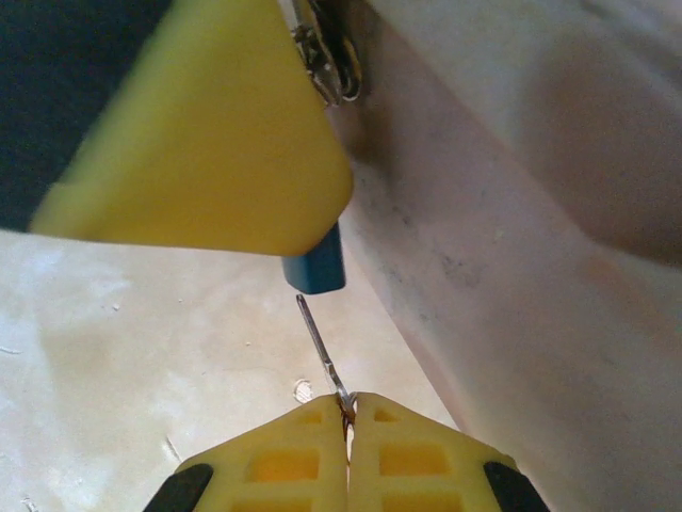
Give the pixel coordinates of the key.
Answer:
(319,348)

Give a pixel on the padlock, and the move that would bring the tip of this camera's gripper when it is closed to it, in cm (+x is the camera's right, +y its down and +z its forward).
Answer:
[317, 269], offset (-0.5, -3.4, -1.7)

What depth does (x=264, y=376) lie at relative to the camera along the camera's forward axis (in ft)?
0.43

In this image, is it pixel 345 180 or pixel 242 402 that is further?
pixel 242 402

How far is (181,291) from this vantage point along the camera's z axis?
0.14 metres

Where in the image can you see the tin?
(512, 277)

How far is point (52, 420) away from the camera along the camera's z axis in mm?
131

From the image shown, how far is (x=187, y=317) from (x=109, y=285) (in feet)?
0.11

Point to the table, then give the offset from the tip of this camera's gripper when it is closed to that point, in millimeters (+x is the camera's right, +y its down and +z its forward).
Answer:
[128, 352], offset (-71, -5, 44)

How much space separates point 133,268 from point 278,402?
0.236 ft

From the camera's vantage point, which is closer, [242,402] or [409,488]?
[409,488]

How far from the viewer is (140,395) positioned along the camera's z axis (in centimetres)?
13.2

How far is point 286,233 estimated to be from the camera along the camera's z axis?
0.07 meters

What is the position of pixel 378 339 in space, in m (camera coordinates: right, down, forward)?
(0.012, 0.025, 0.133)

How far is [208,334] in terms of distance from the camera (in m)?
0.14

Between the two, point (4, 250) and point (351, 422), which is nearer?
point (351, 422)

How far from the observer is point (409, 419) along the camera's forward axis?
0.08 meters

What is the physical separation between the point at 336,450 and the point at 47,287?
0.14 metres

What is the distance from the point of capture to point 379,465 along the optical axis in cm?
6.6

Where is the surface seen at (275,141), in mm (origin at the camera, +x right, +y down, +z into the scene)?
(-8, -15, 53)

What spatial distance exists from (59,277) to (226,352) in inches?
2.79
